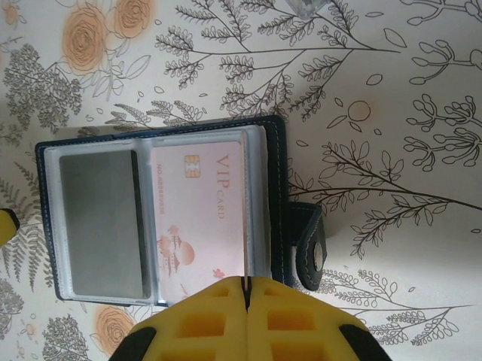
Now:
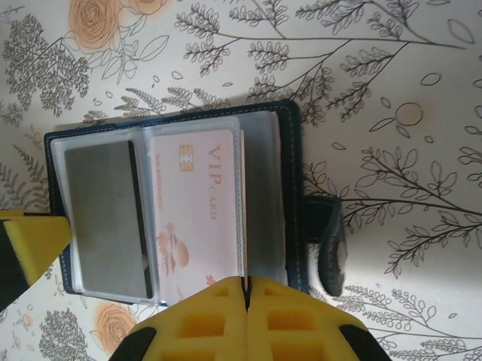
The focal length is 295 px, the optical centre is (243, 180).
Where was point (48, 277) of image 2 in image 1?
[49, 285]
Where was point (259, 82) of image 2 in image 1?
[230, 91]
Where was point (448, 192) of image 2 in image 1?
[398, 178]
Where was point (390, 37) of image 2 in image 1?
[338, 46]
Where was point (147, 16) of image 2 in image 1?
[131, 39]
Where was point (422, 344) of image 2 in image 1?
[388, 318]
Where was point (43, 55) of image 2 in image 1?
[40, 79]
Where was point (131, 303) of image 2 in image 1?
[127, 305]
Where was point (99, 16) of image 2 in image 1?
[88, 41]
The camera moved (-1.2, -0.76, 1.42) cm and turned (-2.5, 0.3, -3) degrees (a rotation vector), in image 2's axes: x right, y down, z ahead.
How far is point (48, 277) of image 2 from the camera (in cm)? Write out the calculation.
In image 1: (49, 285)
Lens distortion: small
Without the rotation = (49, 285) rotated by (2.5, -0.3, 3) degrees = (45, 261)
Shift in y = 261 - 277 = -16 px
Pixels from centre = 261 - 180 = 81 px
Depth = (focal length · move down - pixels from centre · move ahead) / shift = (295 · (-0.76) - 81 · 1.42) / (-16) = (-224.2 - 115.02) / (-16) = -339.22 / (-16) = 21.2 cm
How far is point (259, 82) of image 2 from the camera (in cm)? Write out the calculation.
In image 1: (230, 91)
Lens distortion: small
Without the rotation = (230, 91) rotated by (2.5, -0.3, 3) degrees = (233, 76)
Shift in x = 233 - 259 = -26 px
Pixels from centre = 233 - 243 = -10 px
Depth = (focal length · move right - pixels from centre · move ahead) / shift = (295 · (-1.2) - (-10) · 1.42) / (-26) = (-354 - (-14.2)) / (-26) = -339.8 / (-26) = 13.1 cm
